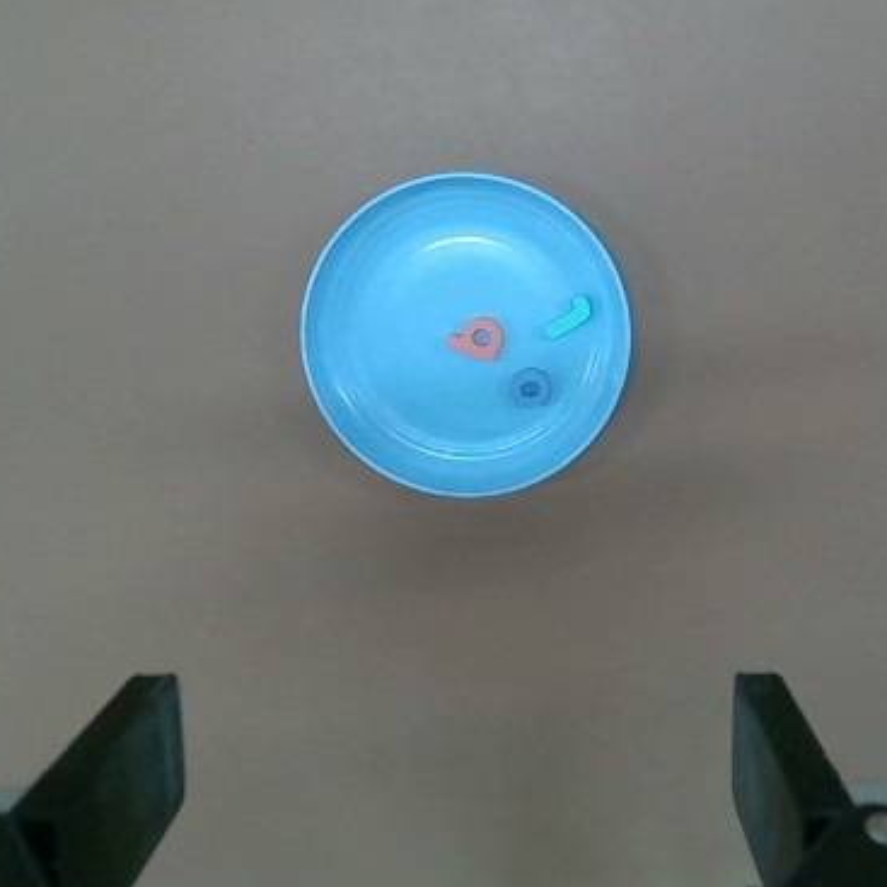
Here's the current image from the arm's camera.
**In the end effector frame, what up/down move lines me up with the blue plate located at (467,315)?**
4.0 centimetres up

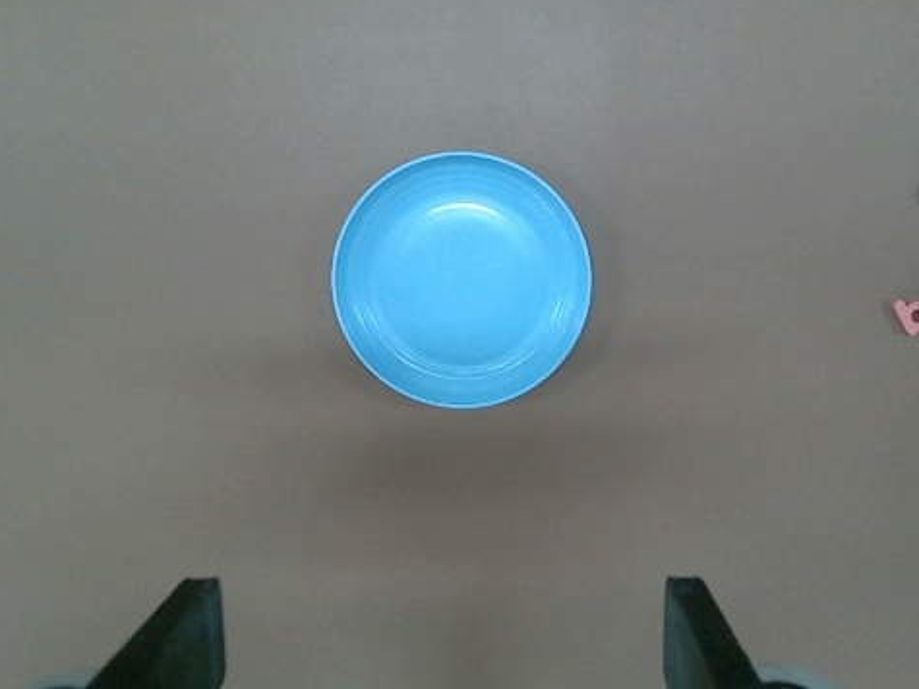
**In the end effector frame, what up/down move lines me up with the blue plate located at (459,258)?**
6.5 centimetres up

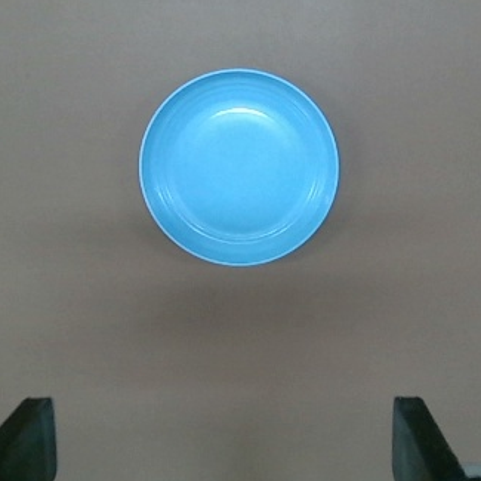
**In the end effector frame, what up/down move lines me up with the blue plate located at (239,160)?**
5.8 centimetres up

